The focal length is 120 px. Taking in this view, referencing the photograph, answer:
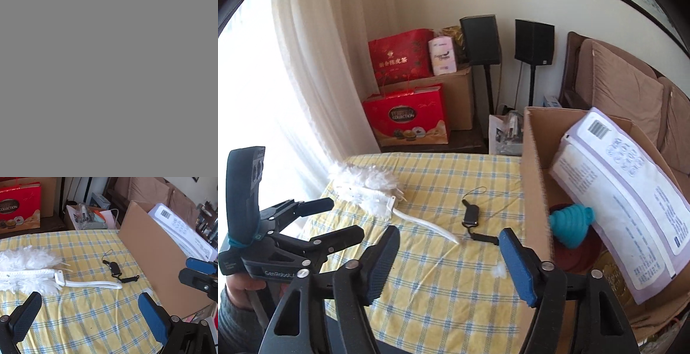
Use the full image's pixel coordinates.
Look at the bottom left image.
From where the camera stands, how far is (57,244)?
11.53 inches

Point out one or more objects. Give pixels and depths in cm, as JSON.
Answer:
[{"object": "brown sofa", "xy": [146, 186], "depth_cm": 82.9}, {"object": "brown carton", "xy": [46, 192], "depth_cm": 47.9}, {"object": "red chocolate box", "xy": [11, 208], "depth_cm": 36.0}]

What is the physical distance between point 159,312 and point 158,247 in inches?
8.90

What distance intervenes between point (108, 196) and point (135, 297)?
93.9cm

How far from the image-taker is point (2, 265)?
14.5cm

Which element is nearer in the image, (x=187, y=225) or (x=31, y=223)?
(x=187, y=225)

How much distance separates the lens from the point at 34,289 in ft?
0.613

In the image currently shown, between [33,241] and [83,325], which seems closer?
[83,325]

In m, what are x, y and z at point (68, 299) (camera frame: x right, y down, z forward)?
(-0.077, 0.069, 0.221)

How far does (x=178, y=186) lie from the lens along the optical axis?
50.20 inches

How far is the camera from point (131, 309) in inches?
10.19

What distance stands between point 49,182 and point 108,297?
0.597 meters

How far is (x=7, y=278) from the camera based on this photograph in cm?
15.4

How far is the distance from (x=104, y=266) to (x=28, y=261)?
18.4cm

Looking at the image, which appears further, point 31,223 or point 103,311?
point 31,223

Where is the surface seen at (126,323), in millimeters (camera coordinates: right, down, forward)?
(41, 122, 235)

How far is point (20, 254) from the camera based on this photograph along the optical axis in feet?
0.536

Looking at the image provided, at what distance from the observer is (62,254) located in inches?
11.03
